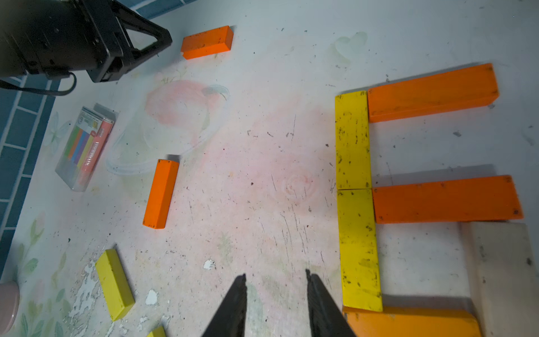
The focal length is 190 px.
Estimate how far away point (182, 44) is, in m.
0.314
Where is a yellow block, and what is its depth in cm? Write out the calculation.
Pixel: (116, 290)
Edges: (104, 252), (124, 315)
Size in the image = sqrt((124 - 104)^2 + (315 - 252)^2) = 66 px
Real size ≈ 9.2 cm
Distance from the camera = focal length * real size / size in the image = 190 * 9.2 / 66 = 26.5 cm
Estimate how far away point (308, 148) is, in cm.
21.1
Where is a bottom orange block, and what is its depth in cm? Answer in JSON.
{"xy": [403, 322], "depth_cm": 14.1}
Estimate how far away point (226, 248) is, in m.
0.225
